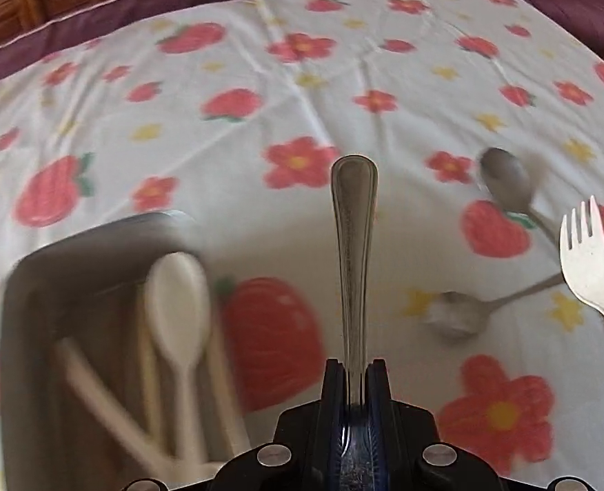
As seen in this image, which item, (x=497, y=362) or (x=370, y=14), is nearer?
(x=497, y=362)

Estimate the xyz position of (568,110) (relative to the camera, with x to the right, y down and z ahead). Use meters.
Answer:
(0.253, -0.136, 0.338)

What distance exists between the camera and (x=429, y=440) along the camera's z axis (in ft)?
0.272

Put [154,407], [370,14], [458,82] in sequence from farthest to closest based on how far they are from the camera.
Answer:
1. [370,14]
2. [458,82]
3. [154,407]

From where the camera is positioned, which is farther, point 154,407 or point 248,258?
point 248,258

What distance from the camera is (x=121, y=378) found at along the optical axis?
216 millimetres

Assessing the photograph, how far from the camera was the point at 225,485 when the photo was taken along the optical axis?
7.1cm

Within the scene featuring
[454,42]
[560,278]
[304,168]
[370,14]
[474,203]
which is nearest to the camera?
[560,278]

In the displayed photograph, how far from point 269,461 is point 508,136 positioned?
32.5cm

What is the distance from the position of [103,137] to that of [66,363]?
218 mm

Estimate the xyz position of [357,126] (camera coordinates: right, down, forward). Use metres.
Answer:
(0.042, -0.095, 0.326)

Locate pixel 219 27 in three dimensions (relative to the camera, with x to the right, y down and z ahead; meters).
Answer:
(-0.105, -0.259, 0.454)

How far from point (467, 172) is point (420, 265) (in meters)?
0.094

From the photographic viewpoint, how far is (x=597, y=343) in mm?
205

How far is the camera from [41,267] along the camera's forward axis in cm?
21.1

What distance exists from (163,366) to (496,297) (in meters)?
0.195

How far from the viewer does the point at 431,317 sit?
0.226 m

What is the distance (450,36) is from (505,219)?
27.4cm

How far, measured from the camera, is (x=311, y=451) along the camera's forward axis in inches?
3.25

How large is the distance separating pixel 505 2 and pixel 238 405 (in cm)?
62.9

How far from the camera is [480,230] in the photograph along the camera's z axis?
0.852ft

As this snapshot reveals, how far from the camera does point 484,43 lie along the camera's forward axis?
0.413 meters

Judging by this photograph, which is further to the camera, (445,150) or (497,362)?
(445,150)
